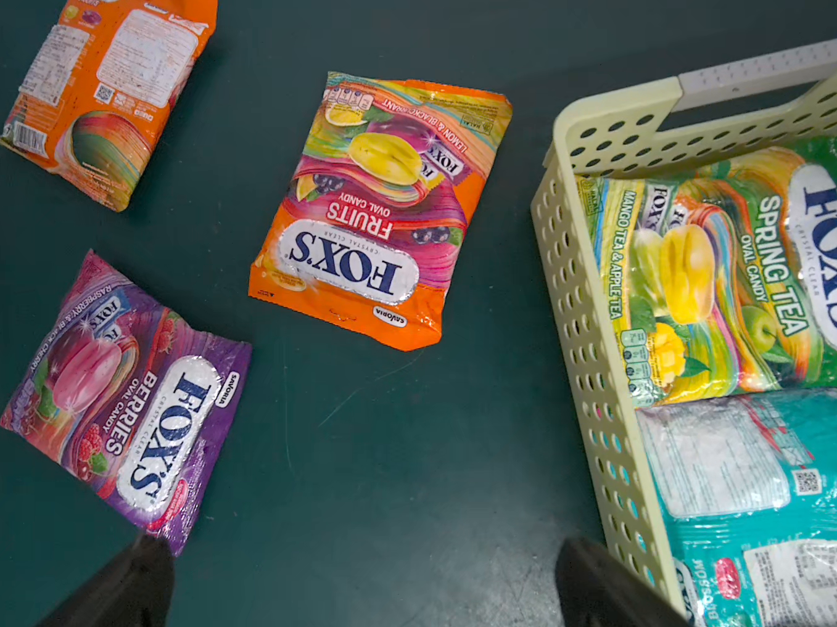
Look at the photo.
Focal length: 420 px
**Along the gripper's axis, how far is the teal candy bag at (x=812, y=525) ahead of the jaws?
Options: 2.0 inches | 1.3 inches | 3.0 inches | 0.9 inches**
3.0 inches

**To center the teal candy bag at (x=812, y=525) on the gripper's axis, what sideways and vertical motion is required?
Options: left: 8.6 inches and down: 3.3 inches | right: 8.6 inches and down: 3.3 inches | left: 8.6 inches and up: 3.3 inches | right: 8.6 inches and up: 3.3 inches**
right: 8.6 inches and down: 3.3 inches

